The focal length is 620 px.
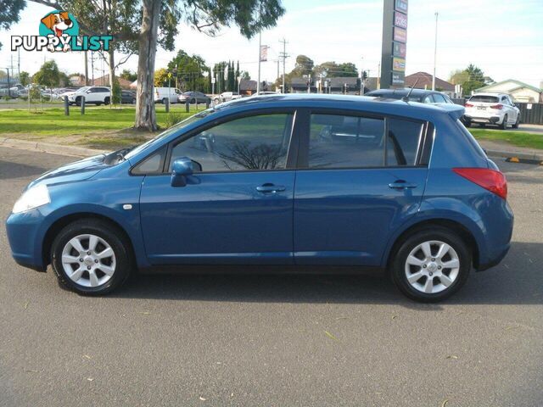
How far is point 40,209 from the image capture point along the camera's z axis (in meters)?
5.01

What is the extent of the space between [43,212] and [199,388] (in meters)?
2.23

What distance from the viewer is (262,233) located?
496 cm

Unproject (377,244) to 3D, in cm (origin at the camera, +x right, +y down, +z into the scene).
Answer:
(87, 33, 502)

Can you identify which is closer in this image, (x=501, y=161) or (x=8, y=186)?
(x=8, y=186)

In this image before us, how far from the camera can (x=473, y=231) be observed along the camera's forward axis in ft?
16.5

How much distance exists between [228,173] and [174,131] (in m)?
0.63

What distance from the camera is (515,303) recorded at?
517 centimetres

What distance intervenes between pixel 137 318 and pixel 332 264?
162cm

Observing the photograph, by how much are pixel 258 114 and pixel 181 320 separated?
1782 millimetres

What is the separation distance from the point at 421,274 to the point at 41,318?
9.86 feet

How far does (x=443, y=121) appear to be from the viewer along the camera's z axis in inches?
203

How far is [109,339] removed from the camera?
14.1 ft

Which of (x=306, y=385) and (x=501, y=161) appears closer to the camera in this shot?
(x=306, y=385)

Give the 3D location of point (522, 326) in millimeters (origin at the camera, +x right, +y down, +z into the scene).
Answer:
(1888, 930, 4641)

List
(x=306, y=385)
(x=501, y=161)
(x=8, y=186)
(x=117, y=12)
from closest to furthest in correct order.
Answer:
(x=306, y=385) → (x=8, y=186) → (x=501, y=161) → (x=117, y=12)

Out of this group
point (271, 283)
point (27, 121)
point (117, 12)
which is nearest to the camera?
point (271, 283)

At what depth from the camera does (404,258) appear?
16.5ft

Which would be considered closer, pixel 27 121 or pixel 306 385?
pixel 306 385

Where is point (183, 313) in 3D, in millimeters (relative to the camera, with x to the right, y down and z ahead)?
(-686, 859, 4816)

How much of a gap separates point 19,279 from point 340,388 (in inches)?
130

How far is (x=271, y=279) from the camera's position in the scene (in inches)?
224

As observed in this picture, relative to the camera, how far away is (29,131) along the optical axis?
19812 millimetres
